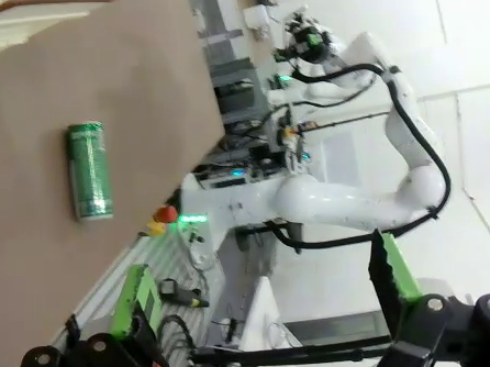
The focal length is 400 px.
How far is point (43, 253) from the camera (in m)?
0.448
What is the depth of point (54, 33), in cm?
52.9
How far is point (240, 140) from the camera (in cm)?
299.6
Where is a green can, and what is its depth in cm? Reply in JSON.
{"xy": [90, 180], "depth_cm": 50.9}
